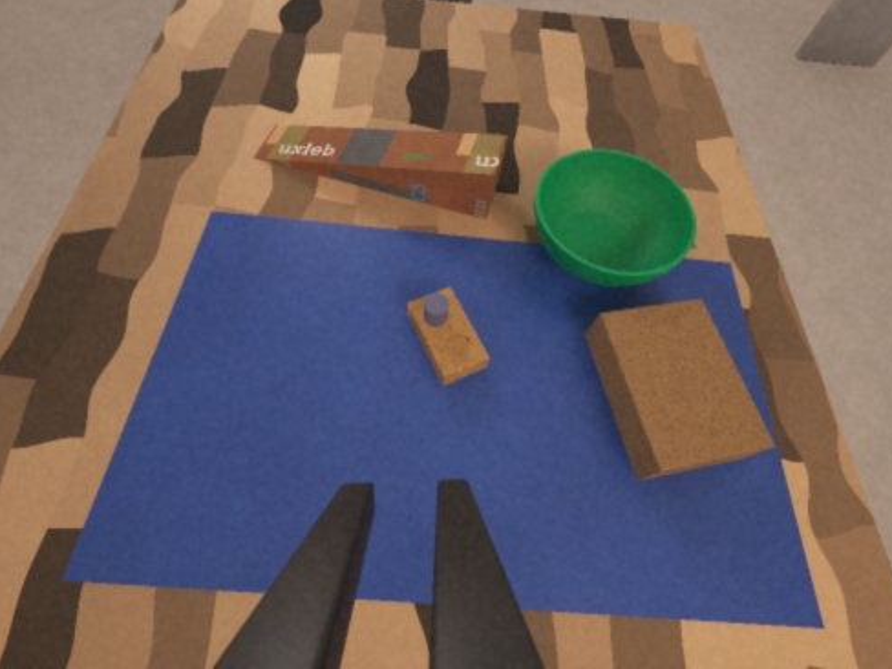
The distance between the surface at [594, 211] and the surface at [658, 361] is 0.15 m.
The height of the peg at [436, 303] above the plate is 0.02 m.
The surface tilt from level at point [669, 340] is 0 degrees.
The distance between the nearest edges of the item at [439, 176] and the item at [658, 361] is 0.13 m.
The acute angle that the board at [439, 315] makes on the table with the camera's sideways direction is 65 degrees.
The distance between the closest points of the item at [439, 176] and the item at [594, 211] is 0.03 m.
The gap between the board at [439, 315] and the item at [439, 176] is 0.08 m.
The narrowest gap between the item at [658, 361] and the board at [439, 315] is 0.08 m.
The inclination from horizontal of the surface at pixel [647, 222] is 50 degrees.
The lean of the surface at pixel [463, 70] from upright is 90 degrees.
